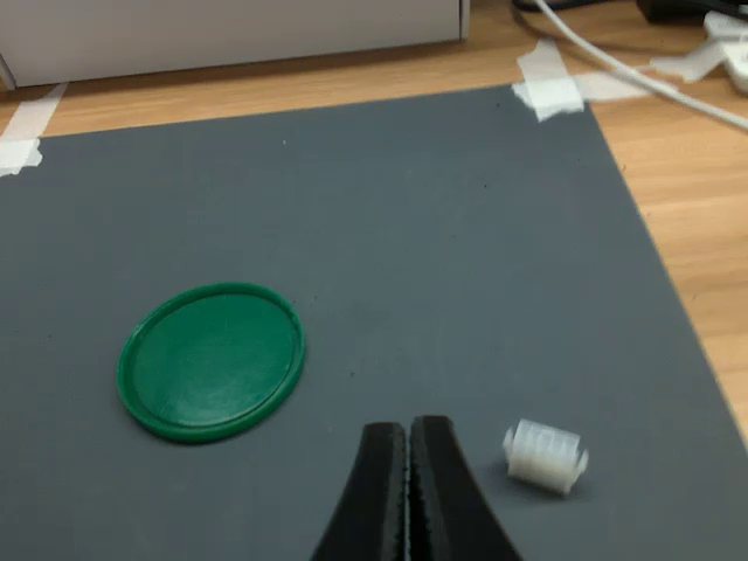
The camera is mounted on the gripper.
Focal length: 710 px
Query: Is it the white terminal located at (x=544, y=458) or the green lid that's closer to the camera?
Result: the white terminal
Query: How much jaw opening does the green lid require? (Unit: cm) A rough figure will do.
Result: about 8 cm
